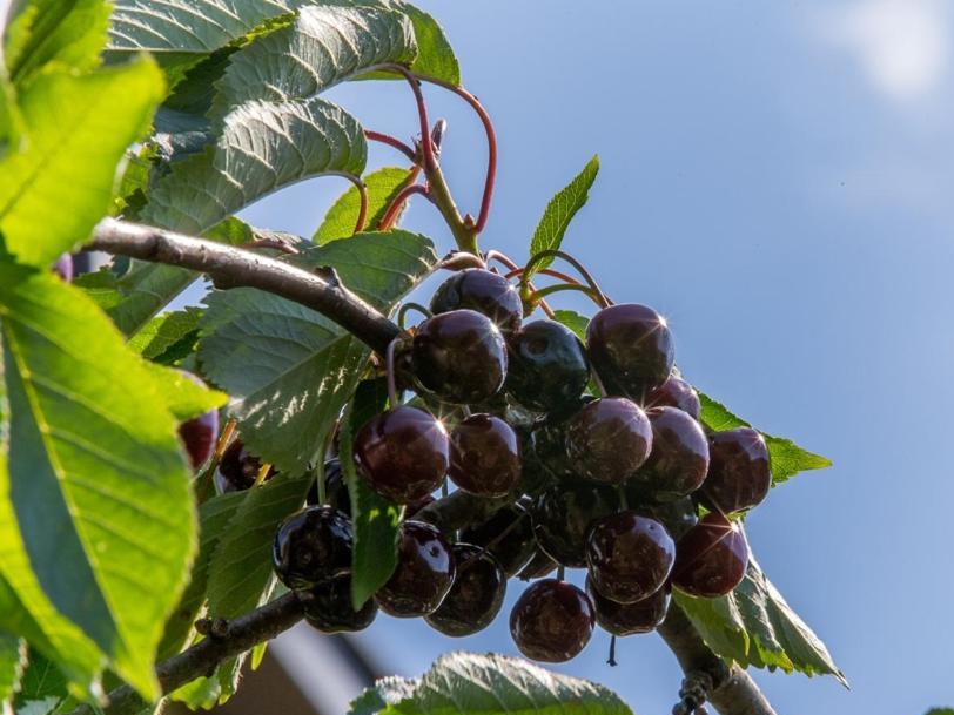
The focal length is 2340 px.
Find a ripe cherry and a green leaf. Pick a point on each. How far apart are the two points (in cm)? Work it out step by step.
Ripe cherry: pixel (200, 432), depth ≈ 55.5 cm
Green leaf: pixel (484, 705), depth ≈ 55.5 cm
Gap in the image plane ≈ 9.3 cm
Depth gap = 55.5 - 55.5 = 0.0 cm
Distance = sqrt(gap in the image plane^2 + depth gap^2) = sqrt(9.3^2 + 0.0^2) = 9.3 cm
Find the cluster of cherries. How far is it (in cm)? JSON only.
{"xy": [532, 474], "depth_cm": 61.3}
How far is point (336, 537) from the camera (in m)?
0.59
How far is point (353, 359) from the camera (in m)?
0.59
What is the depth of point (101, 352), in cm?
41.1
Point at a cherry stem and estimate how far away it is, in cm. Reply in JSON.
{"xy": [491, 146], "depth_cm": 73.3}
